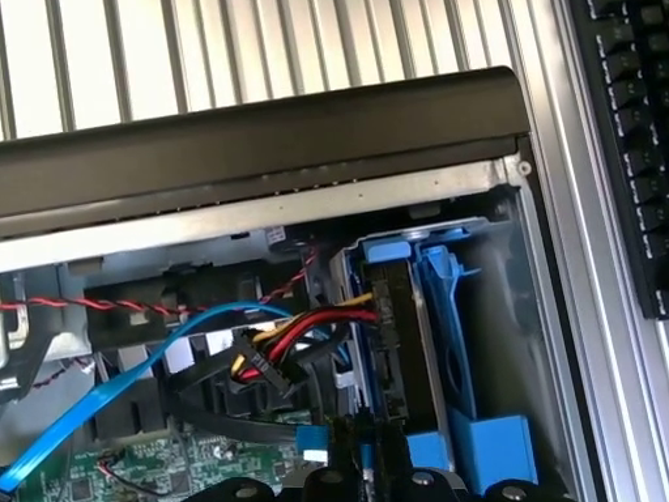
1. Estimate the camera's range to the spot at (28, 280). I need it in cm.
20.0 centimetres
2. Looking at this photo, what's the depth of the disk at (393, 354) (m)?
0.195 metres
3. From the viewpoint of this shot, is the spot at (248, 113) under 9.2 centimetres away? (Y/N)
N
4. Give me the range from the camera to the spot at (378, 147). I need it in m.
0.182 metres
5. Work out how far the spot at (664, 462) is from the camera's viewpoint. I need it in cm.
35.9 centimetres
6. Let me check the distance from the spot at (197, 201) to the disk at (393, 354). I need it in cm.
9.1 centimetres
